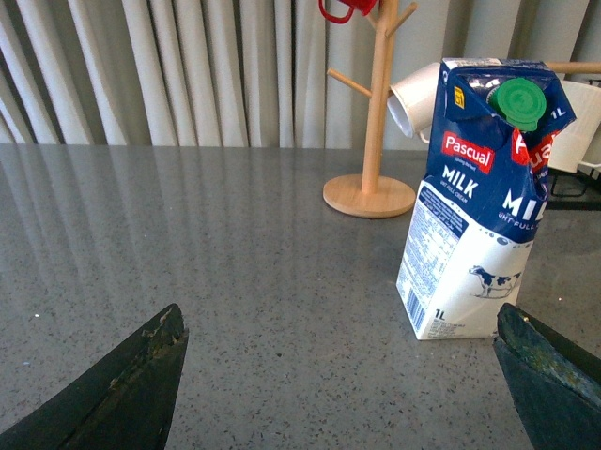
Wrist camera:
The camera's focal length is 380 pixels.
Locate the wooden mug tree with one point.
[371, 141]

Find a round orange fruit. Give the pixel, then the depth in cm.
Not in view.

